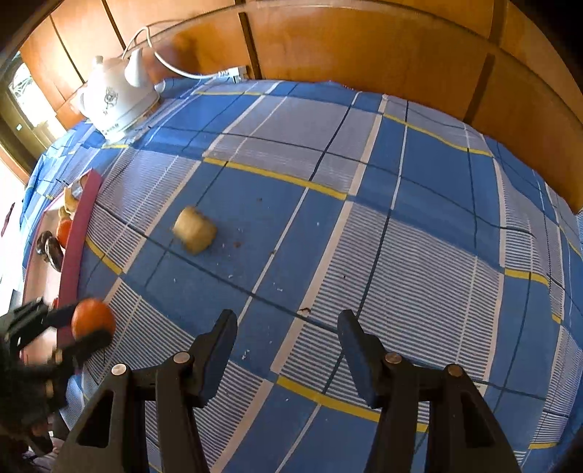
In this image, the depth of pixel <335, 325> is roughly 14.9 cm.
The distance from the camera to pixel <170, 320> is 16.2 cm.
From the lens, pixel <102, 253> is about 19.2 cm away.
Measured in 3D, the distance from pixel <407, 254> to pixel <281, 172> is 13.8 cm.
